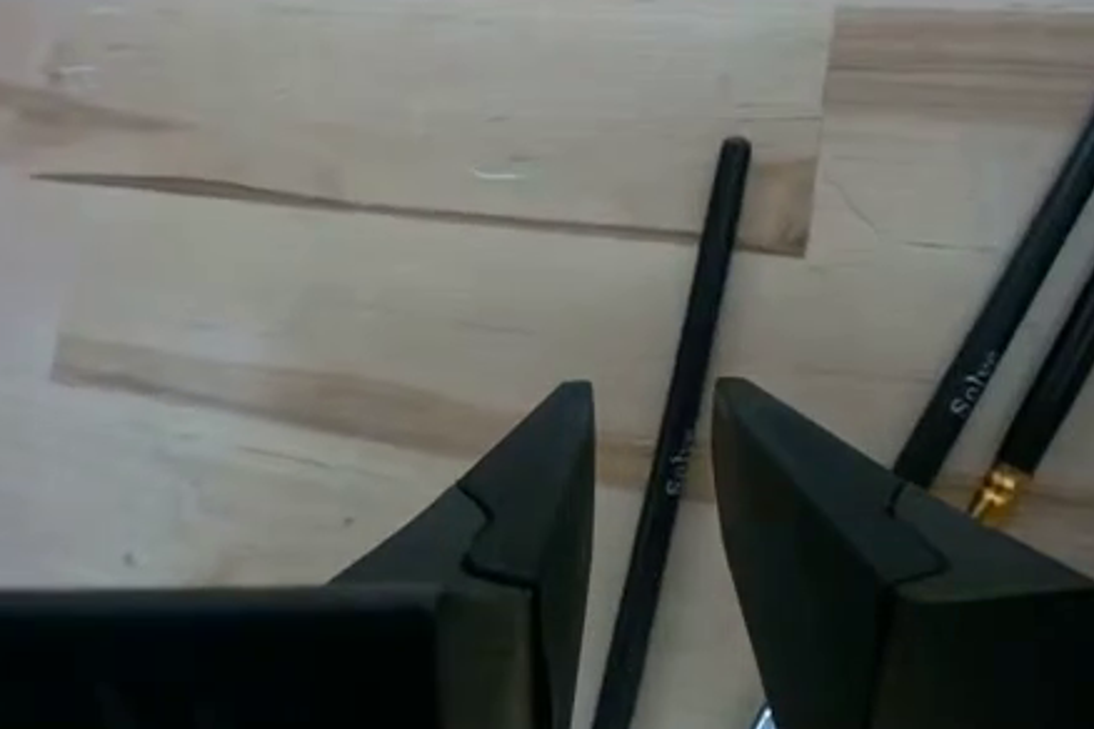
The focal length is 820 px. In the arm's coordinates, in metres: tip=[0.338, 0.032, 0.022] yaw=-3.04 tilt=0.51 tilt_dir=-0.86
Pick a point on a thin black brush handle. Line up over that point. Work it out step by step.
Thin black brush handle: at (670, 468)
Spot straight below the gripper: (712, 411)
Gap right in the image ≈ -0.007 m
Gap up in the image ≈ -0.010 m
Image right, in the arm's axes = (cos(yaw), sin(yaw)) = (cos(-3.04), sin(-3.04)) = (-0.995, -0.101)
Image up, in the arm's axes = (-sin(yaw), cos(yaw)) = (0.101, -0.995)
Move = gap right * image right + gap up * image up = -0.007 * (-0.995, -0.101) + (-0.010) * (0.101, -0.995) = (0.006, 0.011) m
Target = tip + move = (0.338, 0.032) + (0.006, 0.011) = (0.344, 0.043) m
Length of the move = sqrt(0.006^2 + 0.011^2) = 0.013 m
Already lined up (within 0.02 m)? 0.013 < 0.02, so yes
